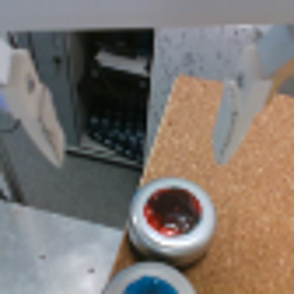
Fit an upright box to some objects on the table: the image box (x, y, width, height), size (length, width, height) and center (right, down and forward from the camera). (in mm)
1. silver jar with red top: [130, 178, 87, 88], [63, 63, 42], [18, 64, 291] mm

